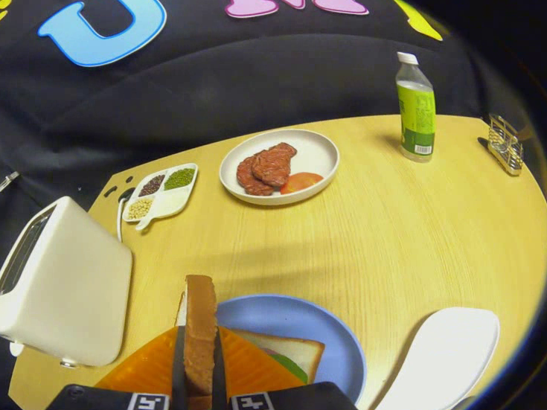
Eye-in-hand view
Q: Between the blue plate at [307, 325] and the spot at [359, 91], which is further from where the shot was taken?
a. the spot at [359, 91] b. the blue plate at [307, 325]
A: a
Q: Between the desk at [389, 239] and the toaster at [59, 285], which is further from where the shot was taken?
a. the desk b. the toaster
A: a
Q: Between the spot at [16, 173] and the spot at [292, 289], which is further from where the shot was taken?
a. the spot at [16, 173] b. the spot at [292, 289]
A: a
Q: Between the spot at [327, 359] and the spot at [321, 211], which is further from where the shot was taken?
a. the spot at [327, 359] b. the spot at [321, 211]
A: b
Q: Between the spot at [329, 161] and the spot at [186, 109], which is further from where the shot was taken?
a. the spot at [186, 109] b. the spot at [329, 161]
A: a
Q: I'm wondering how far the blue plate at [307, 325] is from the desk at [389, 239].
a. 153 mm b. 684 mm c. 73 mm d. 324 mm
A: a
